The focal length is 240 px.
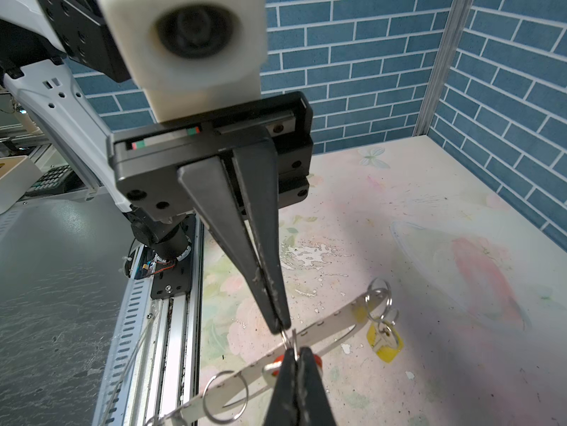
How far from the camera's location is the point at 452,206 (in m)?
0.549

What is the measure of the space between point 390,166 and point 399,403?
0.532 meters

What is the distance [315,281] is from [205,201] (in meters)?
0.382

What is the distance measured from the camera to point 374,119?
76.2 centimetres

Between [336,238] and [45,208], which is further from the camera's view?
[45,208]

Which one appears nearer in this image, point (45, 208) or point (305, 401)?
point (305, 401)

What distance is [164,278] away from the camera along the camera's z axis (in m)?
0.471

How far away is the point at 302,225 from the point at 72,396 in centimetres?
45.9

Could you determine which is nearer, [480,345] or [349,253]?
[480,345]

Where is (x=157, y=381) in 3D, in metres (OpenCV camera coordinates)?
(-0.189, 0.236, 0.360)

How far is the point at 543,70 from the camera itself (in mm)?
460

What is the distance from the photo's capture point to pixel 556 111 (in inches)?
17.65

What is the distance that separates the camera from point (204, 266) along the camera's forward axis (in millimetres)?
494

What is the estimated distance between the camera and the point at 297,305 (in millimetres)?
419

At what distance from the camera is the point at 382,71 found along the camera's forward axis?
2.206 feet

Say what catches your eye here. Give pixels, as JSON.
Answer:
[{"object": "keyring", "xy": [389, 310]}, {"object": "yellow tag", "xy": [387, 343]}]

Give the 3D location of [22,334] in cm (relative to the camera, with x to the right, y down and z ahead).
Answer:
(-45.0, 19.5, 42.9)

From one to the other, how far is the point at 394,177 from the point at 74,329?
749 mm
